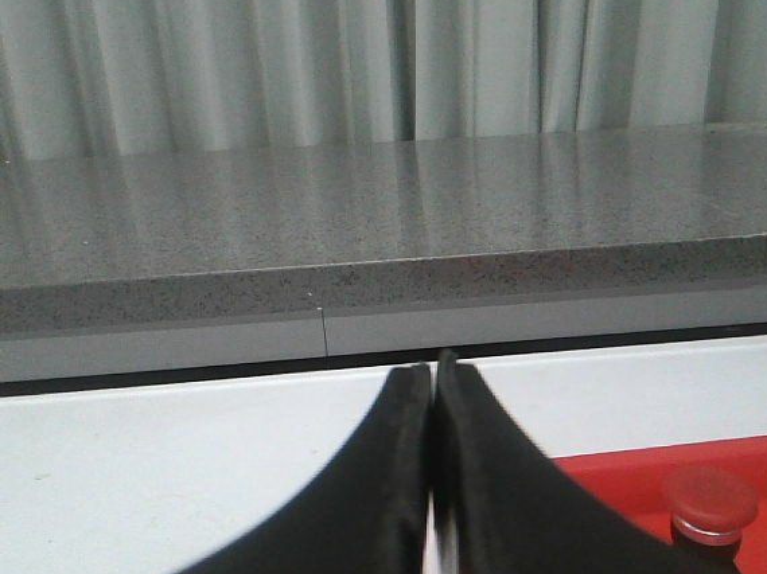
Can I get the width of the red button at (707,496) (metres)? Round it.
0.04 m

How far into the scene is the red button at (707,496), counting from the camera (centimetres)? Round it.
About 28 cm.

